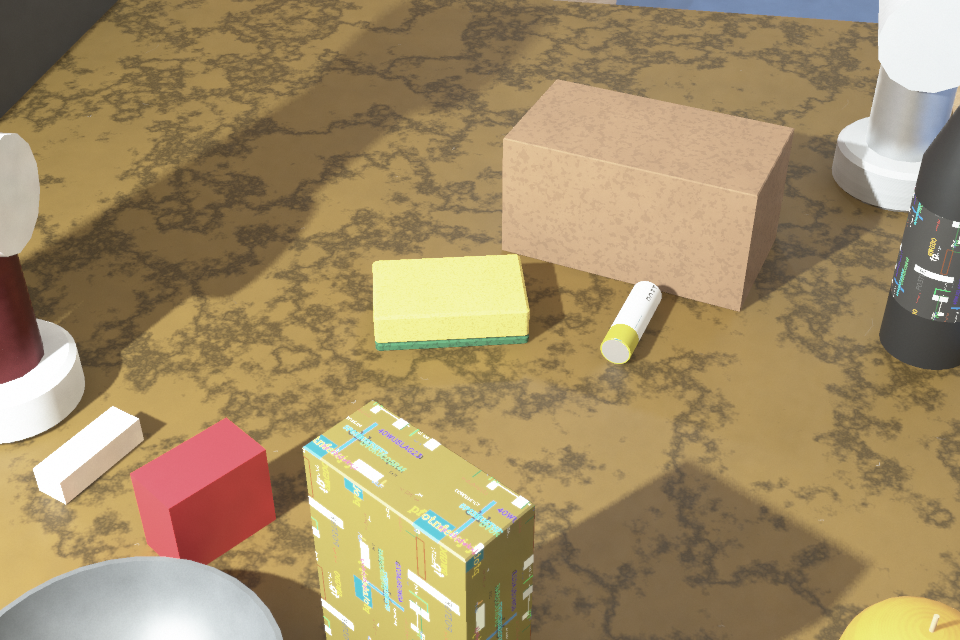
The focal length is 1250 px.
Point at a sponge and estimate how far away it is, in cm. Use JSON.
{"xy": [449, 302], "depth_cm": 83.5}
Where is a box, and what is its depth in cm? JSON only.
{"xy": [644, 191], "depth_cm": 85.0}
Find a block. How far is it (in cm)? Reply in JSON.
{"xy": [205, 494], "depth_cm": 66.6}
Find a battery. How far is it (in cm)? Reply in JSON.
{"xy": [631, 322], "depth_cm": 83.1}
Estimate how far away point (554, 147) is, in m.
0.865
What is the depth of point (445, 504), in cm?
50.4
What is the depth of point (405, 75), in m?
1.161
